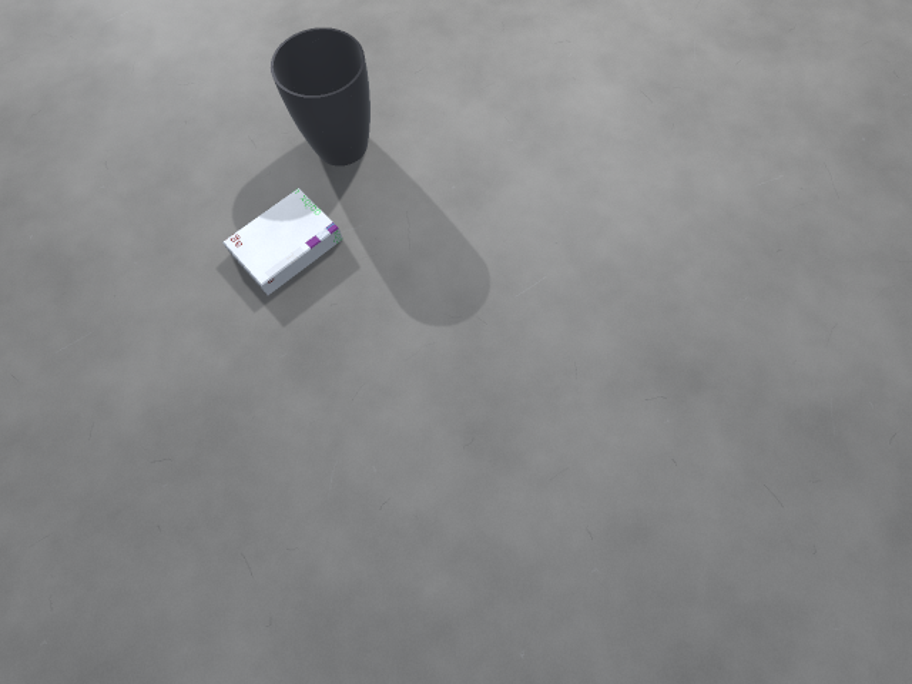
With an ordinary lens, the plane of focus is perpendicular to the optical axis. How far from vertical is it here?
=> 67 degrees
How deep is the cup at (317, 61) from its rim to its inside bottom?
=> 6.4cm
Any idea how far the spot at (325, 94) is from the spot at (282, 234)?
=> 8.3cm
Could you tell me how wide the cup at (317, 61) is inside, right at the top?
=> 4.9cm
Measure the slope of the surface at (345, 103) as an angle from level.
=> 88 degrees
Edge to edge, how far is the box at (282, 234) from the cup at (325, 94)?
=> 2.7cm
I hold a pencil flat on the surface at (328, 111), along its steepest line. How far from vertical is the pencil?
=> 3 degrees
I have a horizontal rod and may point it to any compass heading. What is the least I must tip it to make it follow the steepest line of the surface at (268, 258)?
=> 0 degrees
